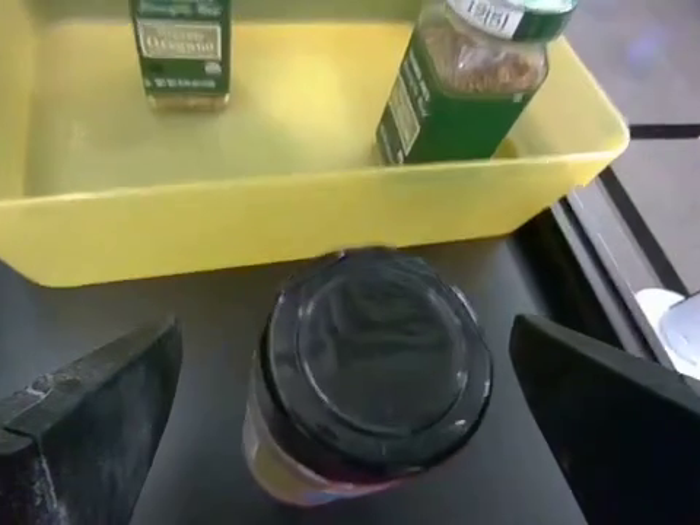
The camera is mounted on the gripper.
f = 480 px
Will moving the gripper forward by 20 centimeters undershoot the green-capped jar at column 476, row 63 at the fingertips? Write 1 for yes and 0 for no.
0

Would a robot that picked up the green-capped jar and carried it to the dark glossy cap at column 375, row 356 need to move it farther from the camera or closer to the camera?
Closer.

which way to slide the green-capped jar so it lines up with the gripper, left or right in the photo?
Left.

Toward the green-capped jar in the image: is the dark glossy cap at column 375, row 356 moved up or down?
Up.

